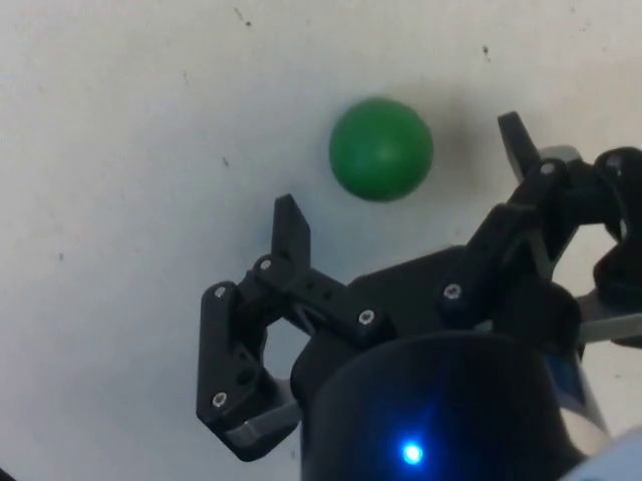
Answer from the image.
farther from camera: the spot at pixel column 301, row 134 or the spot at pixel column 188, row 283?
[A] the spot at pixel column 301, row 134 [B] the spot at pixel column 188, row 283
[B] the spot at pixel column 188, row 283
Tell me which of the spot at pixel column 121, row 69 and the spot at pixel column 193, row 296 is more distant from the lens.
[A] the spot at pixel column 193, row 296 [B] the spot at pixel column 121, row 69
[A] the spot at pixel column 193, row 296
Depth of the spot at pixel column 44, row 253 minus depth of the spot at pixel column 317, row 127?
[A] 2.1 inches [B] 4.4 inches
[A] 2.1 inches
